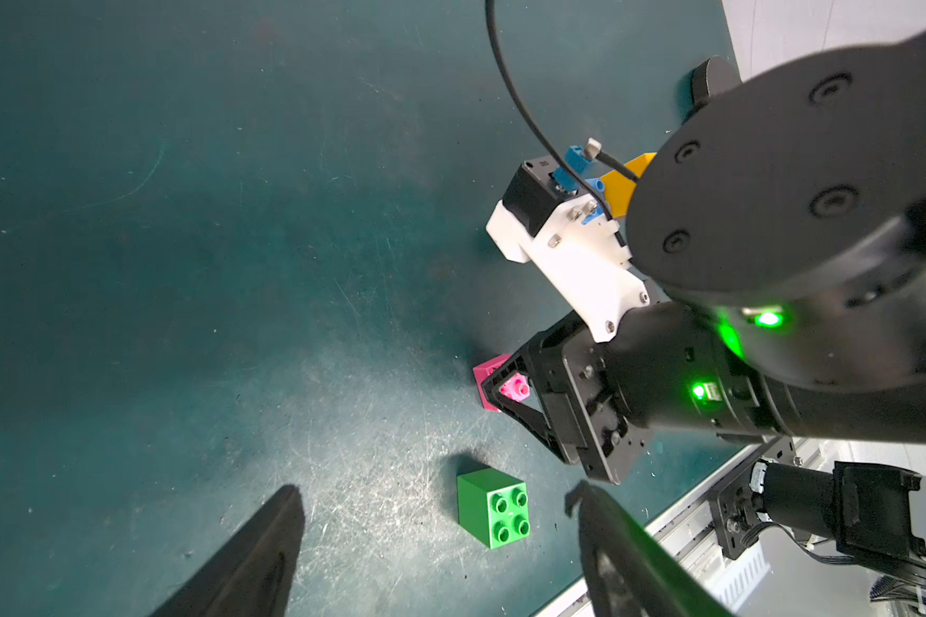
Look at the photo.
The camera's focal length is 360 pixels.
Query: To center the gripper on the green brick, go left or right?
Result: right
